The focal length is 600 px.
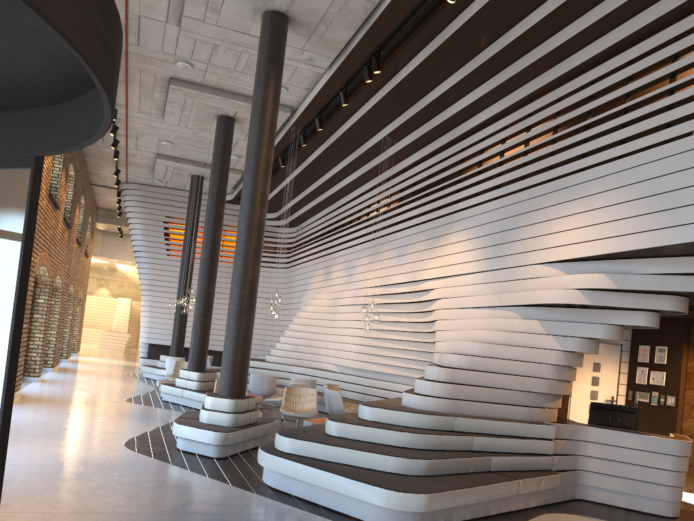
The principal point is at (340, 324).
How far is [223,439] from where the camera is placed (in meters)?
7.35

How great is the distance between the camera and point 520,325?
7650mm

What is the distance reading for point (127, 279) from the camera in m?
39.4

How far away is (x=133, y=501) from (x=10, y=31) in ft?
13.0

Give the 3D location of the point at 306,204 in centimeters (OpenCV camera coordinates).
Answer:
(-99, -358, 1772)

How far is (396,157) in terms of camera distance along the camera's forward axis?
39.1 ft

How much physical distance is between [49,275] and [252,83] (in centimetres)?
624

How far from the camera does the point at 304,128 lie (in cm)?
1279

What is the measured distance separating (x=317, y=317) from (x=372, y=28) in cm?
839

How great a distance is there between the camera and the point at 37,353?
13336 millimetres

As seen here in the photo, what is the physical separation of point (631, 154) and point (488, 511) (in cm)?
411

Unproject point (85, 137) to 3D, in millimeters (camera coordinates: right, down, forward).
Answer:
(-1288, -951, 3027)

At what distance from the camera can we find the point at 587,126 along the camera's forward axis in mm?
7175

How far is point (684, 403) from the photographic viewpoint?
8.81 metres

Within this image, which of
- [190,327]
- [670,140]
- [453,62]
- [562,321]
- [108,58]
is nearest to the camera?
[108,58]

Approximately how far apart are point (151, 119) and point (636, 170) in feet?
35.2

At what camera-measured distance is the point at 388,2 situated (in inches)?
299

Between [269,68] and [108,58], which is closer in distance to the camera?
[108,58]

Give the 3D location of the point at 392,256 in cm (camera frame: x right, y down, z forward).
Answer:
(105, -139, 1202)

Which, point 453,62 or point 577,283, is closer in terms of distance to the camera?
point 577,283

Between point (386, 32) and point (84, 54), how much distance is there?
7.17 m

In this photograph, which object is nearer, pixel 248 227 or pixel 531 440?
pixel 531 440

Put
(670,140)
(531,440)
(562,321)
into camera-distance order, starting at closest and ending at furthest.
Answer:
(670,140) < (531,440) < (562,321)
